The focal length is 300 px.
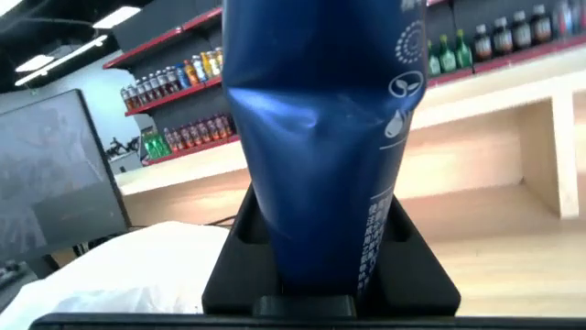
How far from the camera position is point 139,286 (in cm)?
39.6

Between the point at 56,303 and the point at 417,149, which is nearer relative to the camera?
the point at 56,303

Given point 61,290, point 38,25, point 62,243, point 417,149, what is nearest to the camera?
point 61,290

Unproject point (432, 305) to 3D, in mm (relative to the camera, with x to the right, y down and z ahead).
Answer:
(30, 31, 64)

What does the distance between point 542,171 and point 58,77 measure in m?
4.350

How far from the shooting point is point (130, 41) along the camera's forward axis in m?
1.933

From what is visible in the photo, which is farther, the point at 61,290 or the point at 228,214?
the point at 228,214

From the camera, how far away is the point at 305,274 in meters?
0.065

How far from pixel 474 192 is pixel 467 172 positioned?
3.3 centimetres

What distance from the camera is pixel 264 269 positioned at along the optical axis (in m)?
0.073

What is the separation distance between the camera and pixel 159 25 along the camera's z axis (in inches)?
74.05

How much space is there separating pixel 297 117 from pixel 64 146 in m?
0.644

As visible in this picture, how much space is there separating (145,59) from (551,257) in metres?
2.172

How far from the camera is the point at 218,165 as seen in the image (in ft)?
1.602

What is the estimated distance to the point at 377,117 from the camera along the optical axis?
0.046 m

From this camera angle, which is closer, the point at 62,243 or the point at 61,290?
the point at 61,290

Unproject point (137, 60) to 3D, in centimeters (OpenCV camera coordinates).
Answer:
(-99.6, -66.3, 191.8)

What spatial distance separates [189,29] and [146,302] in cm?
170.5

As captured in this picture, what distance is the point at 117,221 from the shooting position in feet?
1.829

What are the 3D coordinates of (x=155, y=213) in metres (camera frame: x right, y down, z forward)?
(-0.320, 0.116, 0.694)

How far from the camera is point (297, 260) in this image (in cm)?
6.4

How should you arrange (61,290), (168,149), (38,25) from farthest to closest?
(38,25) > (168,149) > (61,290)

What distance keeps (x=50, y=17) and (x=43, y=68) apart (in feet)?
2.357
